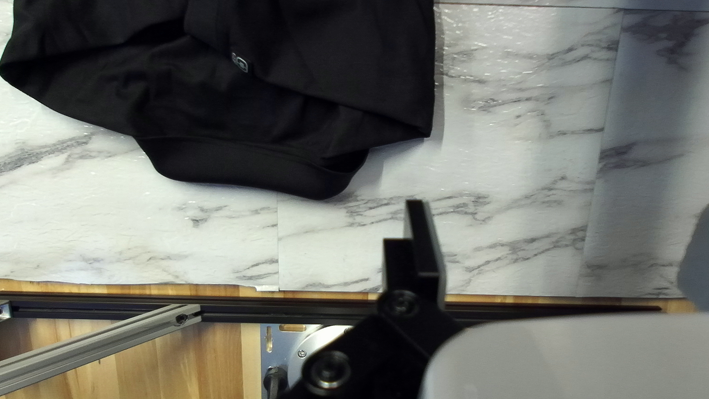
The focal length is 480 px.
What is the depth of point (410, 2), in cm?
39.8
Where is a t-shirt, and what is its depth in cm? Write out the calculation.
Location: (301, 62)
Endpoints: (6, 81), (434, 81)
Apparent size = 434 - 6 = 428 px
Physical size ≈ 36.1 cm
Distance from the camera = focal length · physical size / apparent size = 480 · 36.1 / 428 = 40.5 cm
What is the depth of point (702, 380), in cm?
6.6
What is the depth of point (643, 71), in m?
0.432
